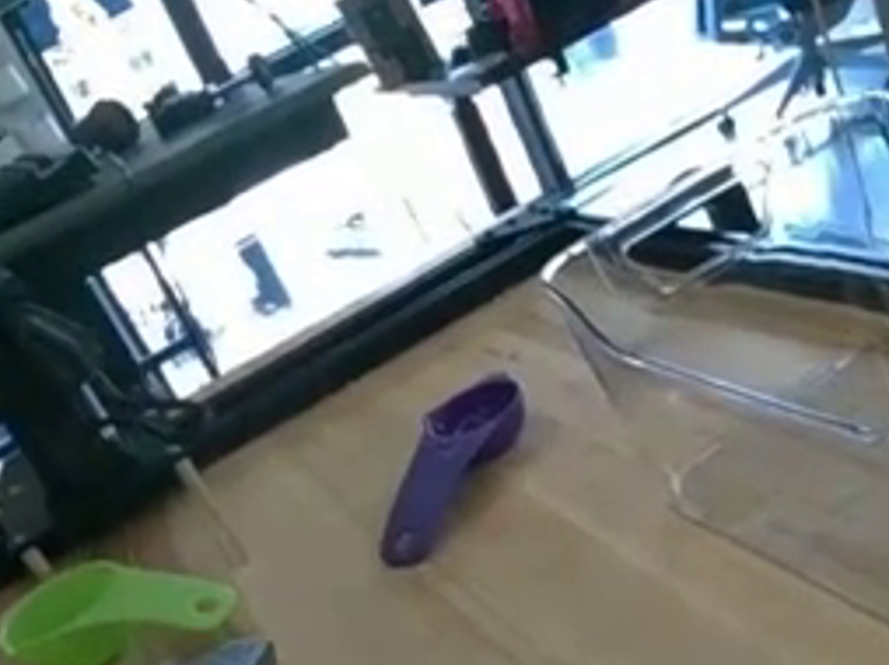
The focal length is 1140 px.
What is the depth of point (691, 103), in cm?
353.0
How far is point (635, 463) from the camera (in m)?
0.510
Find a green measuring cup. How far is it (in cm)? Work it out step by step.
Location: (71, 624)
Opposite edges: (1, 653), (197, 577)
Size in the image = √((197 − 1)² + (653 − 577)²) = 210 px
Real size ≈ 10.5 cm
Distance from the camera = focal length × real size / size in the image = 1140 × 10.5 / 210 = 57.0 cm
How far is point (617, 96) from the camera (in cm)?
347.1
